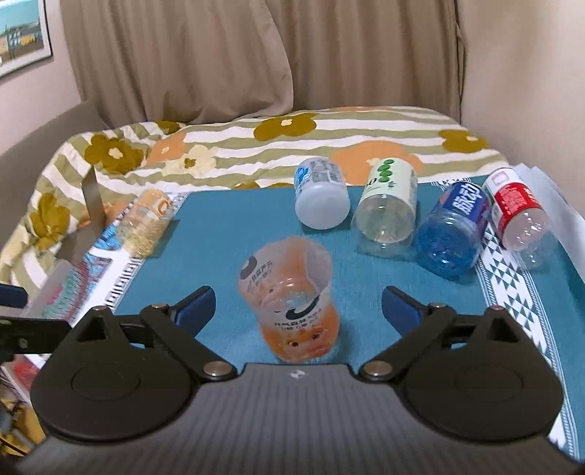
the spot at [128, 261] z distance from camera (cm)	31.7
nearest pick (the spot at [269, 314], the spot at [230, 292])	spot at [269, 314]
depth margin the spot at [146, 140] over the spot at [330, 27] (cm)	18.0
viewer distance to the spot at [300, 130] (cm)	101.1
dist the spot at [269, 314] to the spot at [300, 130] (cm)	96.4
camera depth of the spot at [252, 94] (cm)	127.7
